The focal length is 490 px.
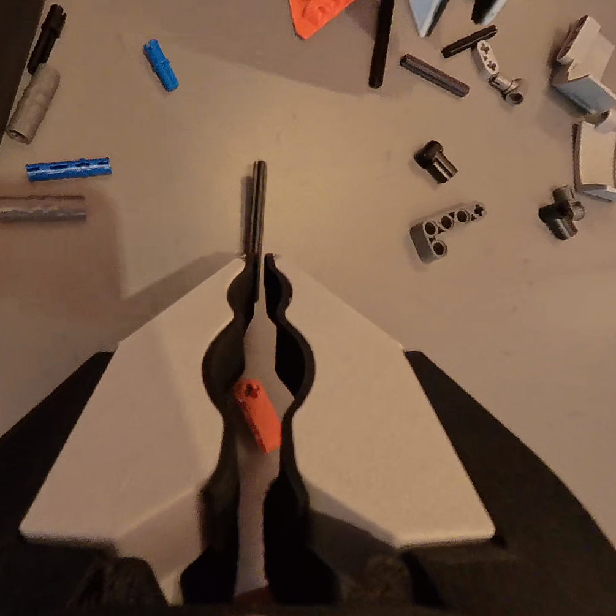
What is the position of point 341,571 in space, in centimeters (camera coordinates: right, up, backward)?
(0.4, -3.9, -7.4)

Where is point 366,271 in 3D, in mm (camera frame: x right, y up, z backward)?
(20, 14, -183)

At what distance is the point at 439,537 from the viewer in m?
0.07

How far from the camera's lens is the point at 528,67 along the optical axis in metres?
0.23

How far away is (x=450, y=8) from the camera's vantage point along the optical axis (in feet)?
0.72

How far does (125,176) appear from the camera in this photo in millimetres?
153

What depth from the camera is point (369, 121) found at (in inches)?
7.65

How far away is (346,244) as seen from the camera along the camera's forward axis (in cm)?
18.2

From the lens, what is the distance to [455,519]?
2.69 inches

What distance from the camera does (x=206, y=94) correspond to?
0.552 feet

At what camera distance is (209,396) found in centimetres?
8.6
